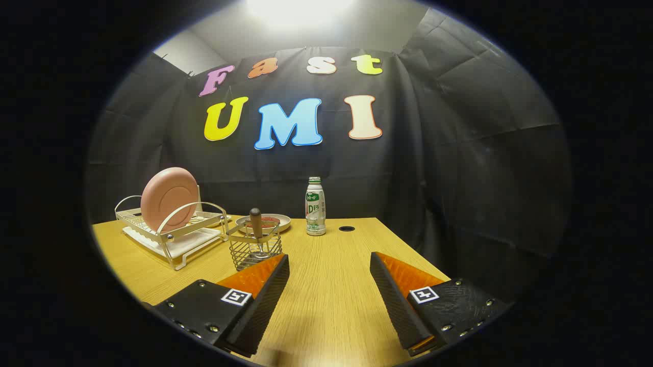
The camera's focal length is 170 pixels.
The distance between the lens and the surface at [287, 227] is 554 mm.
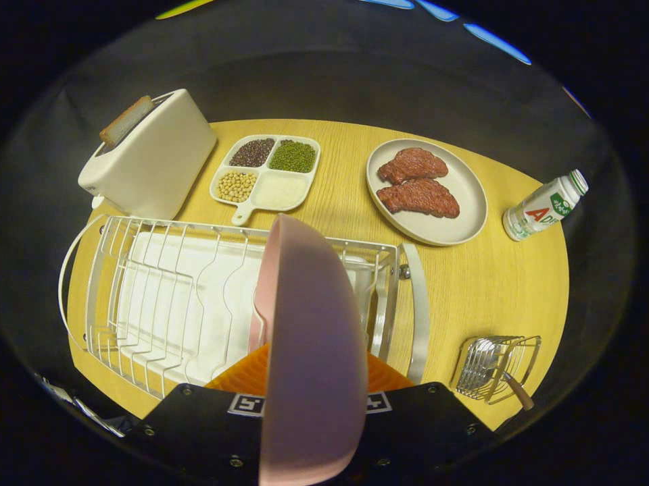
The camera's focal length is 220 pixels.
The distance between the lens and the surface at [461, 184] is 318 mm.
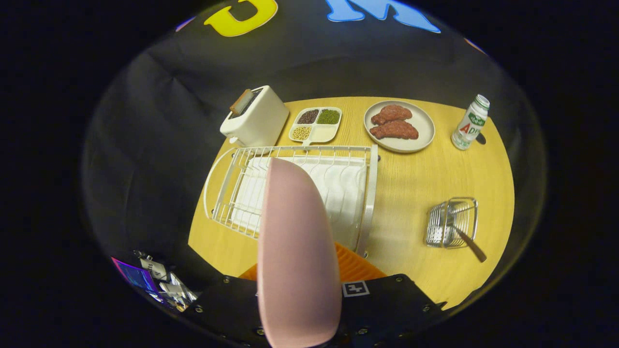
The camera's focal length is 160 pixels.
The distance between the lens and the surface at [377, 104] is 418 mm.
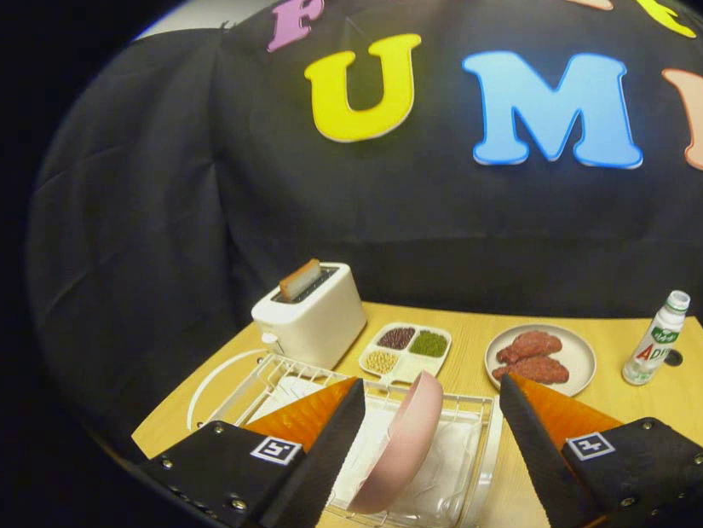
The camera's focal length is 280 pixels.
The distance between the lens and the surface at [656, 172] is 258 mm.
